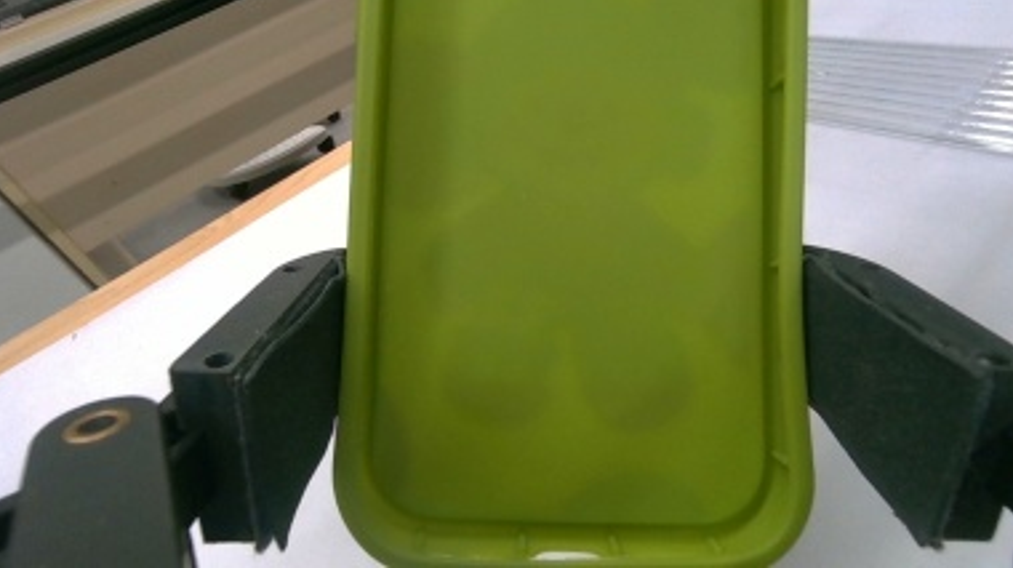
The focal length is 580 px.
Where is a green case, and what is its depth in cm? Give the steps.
Location: (571, 404)
Edge pixels: (350, 248), (801, 248)
Span in the image = 801 - 350 = 451 px
Real span: about 7.1 cm
Distance = focal length * real span / span in the image = 580 * 7.1 / 451 = 9.1 cm
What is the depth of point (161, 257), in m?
0.46
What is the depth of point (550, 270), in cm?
9.6
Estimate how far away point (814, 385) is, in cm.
8.8
